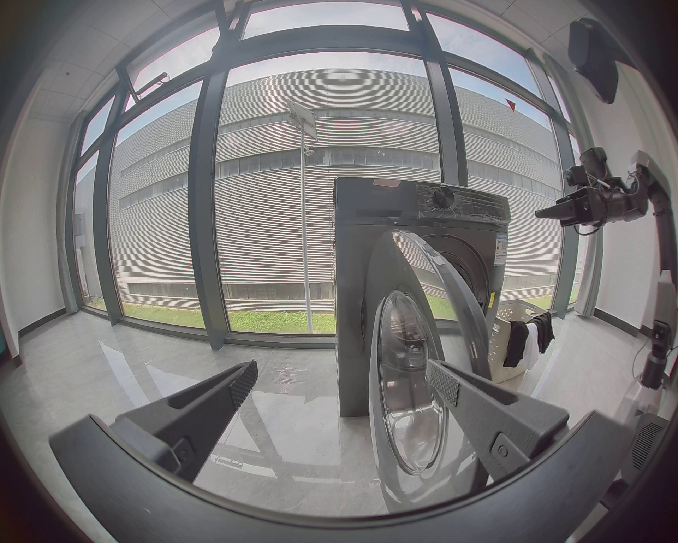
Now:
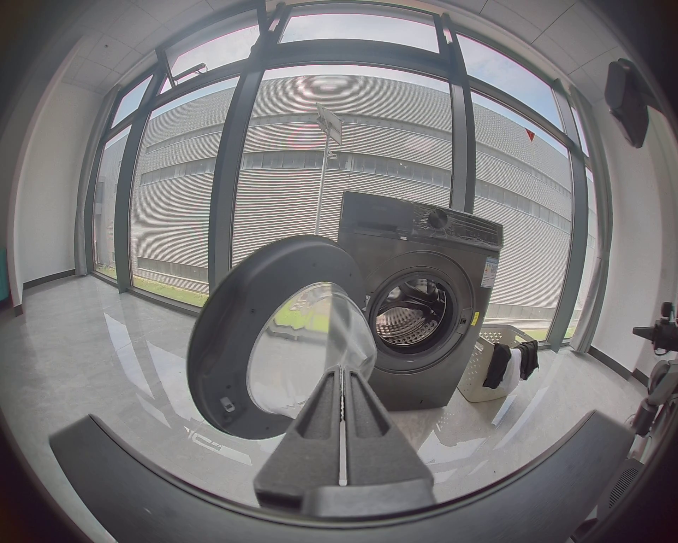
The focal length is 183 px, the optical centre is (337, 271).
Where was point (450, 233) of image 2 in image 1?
[458, 211]
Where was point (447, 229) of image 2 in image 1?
[454, 208]
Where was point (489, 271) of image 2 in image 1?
[500, 248]
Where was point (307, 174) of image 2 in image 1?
[286, 174]
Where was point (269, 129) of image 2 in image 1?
[242, 135]
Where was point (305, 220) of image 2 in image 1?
[291, 222]
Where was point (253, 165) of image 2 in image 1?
[230, 172]
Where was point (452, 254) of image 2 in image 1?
[462, 234]
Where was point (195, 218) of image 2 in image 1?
[176, 237]
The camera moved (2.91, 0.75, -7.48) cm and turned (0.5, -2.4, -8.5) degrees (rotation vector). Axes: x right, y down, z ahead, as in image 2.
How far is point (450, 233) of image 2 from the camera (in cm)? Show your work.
Same point in image 1: (458, 211)
Lens distortion: too large to triangulate
Depth by eye ≈ 50.7 cm
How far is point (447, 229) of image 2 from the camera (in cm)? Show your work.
Same point in image 1: (454, 208)
Lens distortion: too large to triangulate
Depth by eye ≈ 50.7 cm
